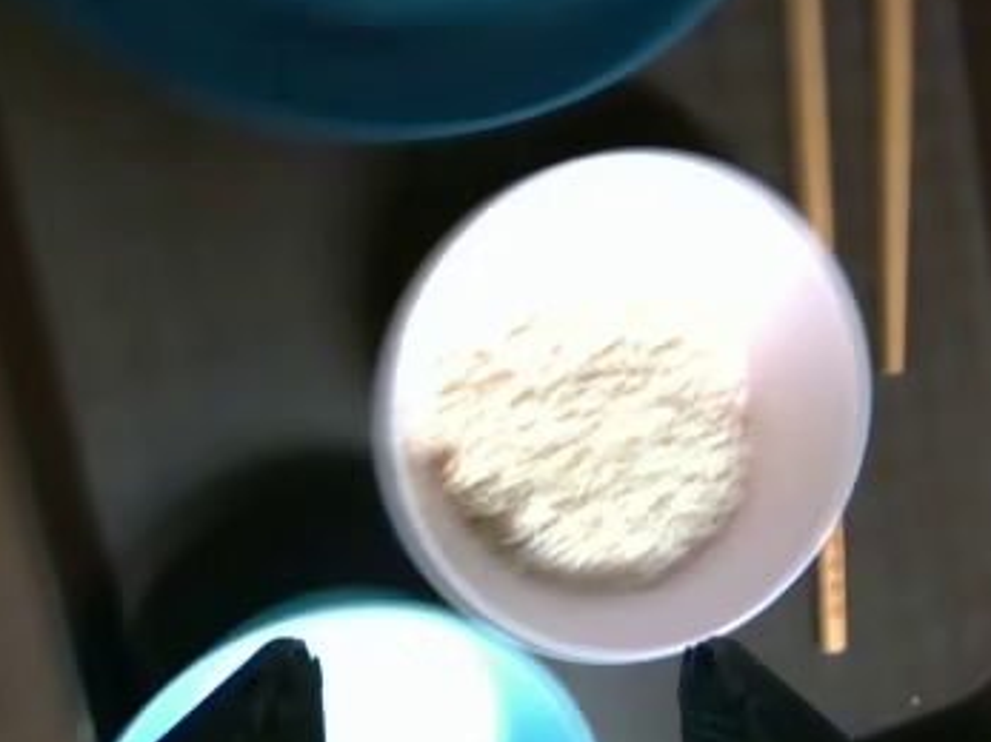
If I push the black tray at pixel x=187, y=338 from its left side, will it move toward the centre or away from the centre of the photo?

Toward the centre

Could the gripper sweep through the whole left half of the photo and hit the part of the black tray at pixel x=187, y=338?

Yes

